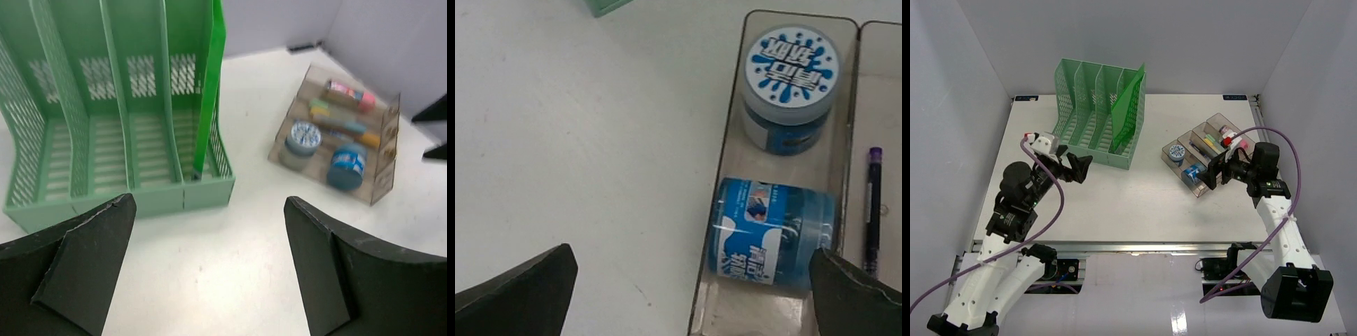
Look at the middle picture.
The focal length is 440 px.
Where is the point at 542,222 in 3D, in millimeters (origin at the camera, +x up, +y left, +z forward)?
(-42, 104, 344)

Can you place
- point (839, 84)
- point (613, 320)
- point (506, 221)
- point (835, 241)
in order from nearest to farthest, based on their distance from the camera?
point (835, 241) → point (839, 84) → point (613, 320) → point (506, 221)

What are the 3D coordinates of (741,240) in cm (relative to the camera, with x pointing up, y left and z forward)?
(-4.2, -3.7, 25.4)

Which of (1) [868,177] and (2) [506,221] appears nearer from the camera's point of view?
(1) [868,177]

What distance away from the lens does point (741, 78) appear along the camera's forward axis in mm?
288

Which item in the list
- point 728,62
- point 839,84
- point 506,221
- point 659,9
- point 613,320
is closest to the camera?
point 839,84

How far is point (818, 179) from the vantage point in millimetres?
326

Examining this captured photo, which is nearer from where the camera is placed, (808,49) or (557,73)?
(808,49)

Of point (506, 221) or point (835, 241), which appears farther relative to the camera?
point (506, 221)

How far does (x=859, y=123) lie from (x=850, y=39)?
6.6cm

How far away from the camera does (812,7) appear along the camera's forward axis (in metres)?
0.383

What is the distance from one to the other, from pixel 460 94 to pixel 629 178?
0.559ft

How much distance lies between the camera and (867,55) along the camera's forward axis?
0.335 m

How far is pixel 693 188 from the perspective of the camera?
337mm

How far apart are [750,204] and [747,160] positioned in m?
0.084

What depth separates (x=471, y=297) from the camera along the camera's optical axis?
98 millimetres

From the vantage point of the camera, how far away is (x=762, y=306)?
298 millimetres

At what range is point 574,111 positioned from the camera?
0.376 metres

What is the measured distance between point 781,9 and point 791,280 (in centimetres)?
24.1

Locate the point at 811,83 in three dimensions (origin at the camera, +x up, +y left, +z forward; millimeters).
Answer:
(53, -83, 276)

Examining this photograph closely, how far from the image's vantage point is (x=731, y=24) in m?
0.386

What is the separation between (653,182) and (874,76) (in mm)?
195

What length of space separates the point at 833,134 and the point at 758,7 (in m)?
0.134
